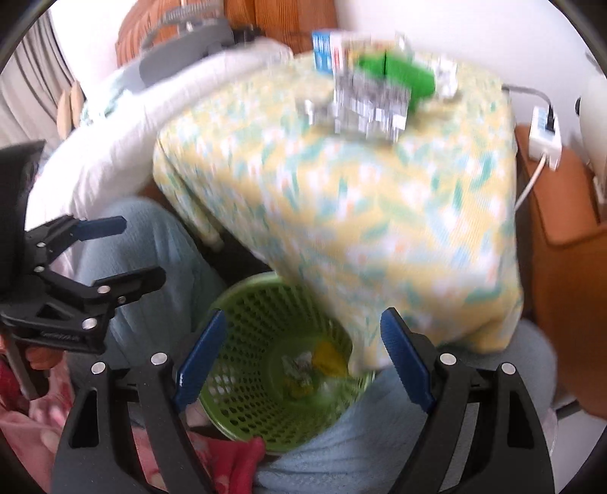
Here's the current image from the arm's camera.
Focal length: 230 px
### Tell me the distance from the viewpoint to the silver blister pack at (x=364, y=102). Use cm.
14.1 cm.

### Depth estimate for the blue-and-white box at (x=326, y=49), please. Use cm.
22.0 cm.

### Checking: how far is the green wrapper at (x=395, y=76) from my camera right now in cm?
13.2 cm.

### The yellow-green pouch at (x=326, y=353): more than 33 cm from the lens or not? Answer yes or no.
Yes.

